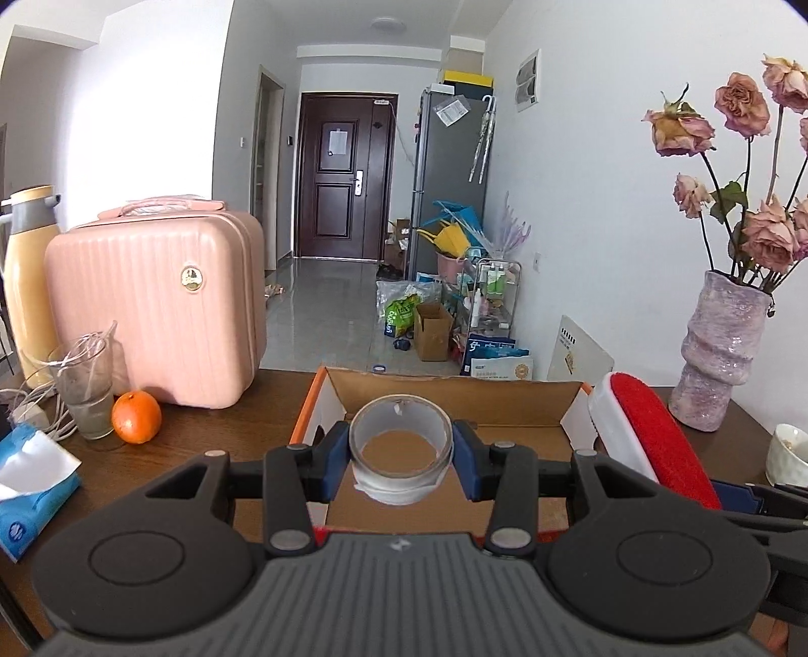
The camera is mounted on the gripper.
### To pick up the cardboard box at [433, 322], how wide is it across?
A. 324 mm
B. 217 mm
B. 217 mm

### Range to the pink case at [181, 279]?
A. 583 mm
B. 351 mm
B. 351 mm

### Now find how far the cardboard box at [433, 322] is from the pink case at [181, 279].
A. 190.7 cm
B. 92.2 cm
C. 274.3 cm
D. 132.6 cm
A. 190.7 cm

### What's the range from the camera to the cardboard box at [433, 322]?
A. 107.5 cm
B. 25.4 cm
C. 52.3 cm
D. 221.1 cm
D. 221.1 cm

